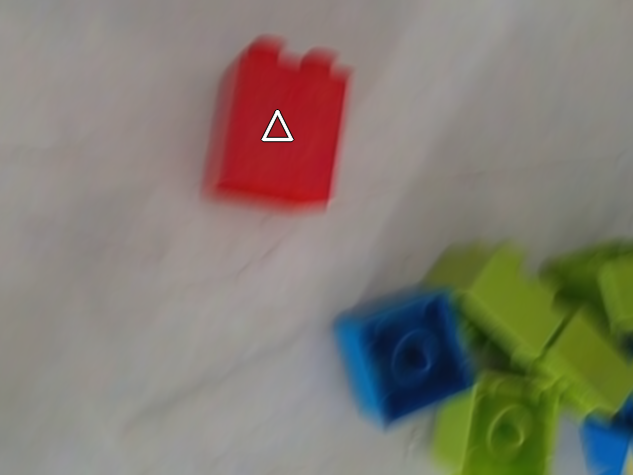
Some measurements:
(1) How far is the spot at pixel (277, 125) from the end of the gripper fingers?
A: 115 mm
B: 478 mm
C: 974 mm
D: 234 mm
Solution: A: 115 mm
